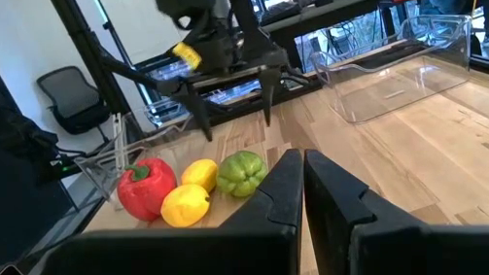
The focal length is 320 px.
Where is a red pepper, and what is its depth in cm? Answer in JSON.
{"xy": [147, 184], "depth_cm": 43.5}
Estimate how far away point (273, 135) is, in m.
0.608
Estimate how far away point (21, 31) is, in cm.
312.7
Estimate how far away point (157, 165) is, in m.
0.463
